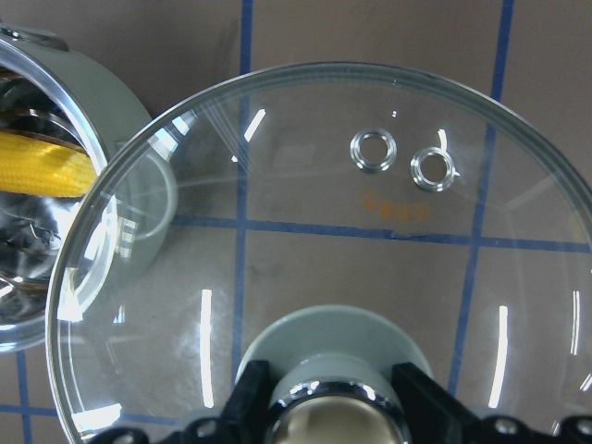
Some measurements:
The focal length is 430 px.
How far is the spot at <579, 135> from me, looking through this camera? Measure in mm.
around 409 millimetres
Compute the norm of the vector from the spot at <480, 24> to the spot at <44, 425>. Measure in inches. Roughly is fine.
around 25 inches
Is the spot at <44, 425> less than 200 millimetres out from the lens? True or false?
false
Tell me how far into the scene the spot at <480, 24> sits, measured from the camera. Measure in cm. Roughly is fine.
around 39 centimetres
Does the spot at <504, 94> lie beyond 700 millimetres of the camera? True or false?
false
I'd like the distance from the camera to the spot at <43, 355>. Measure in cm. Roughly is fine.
around 48 centimetres
